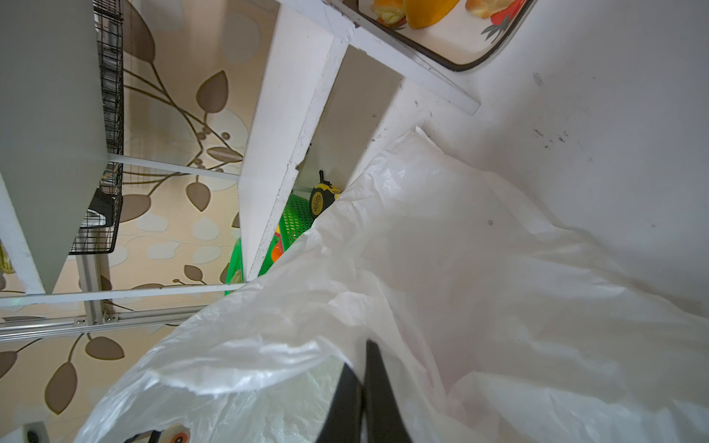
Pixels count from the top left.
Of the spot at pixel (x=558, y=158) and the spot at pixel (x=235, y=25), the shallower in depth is the spot at pixel (x=558, y=158).
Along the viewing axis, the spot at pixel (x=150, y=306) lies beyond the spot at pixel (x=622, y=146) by 24.7 inches.
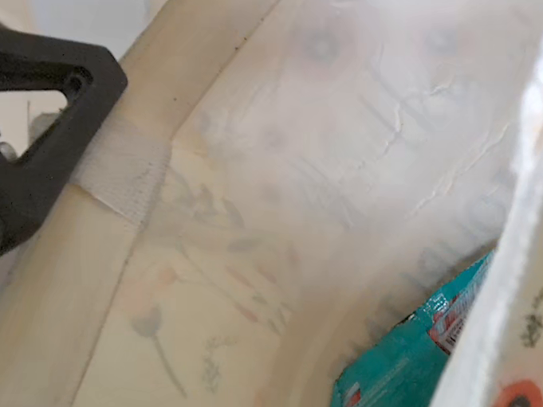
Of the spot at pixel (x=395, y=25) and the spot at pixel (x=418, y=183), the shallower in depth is the spot at pixel (x=395, y=25).
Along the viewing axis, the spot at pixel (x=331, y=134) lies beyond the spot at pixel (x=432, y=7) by 1.5 inches.
